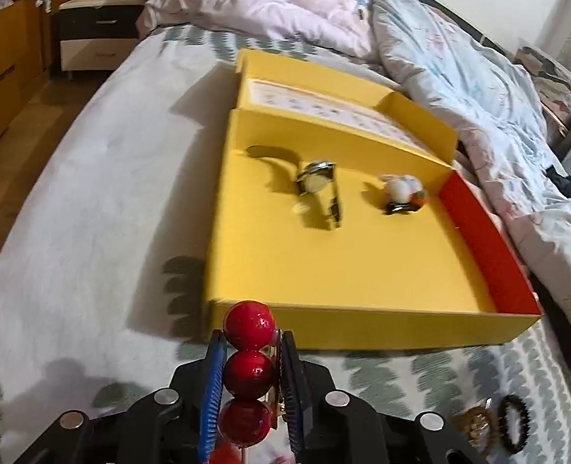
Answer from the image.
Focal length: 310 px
How far is pixel (432, 379) from me, looking through this camera?
[A] 34cm [B] 23cm [C] 16cm [D] 48cm
=> B
Which is farther out, pixel (149, 67) or pixel (387, 297)?
[A] pixel (387, 297) [B] pixel (149, 67)
=> B
Is pixel (319, 394) less than 5cm from the camera?
[A] No [B] Yes
=> A
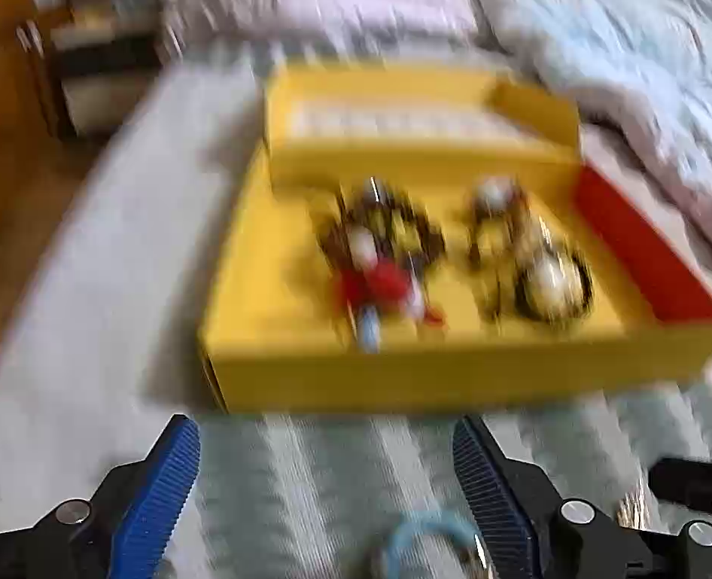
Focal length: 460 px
How far is pixel (598, 83) from me, looking through this camera?
[A] 94cm [B] 226cm [C] 61cm [D] 146cm
=> C
Which is farther out, pixel (541, 20) or pixel (232, 441)?
[A] pixel (541, 20) [B] pixel (232, 441)
=> A
Is pixel (489, 10) less than 130cm from the camera?
[A] No [B] Yes
=> B
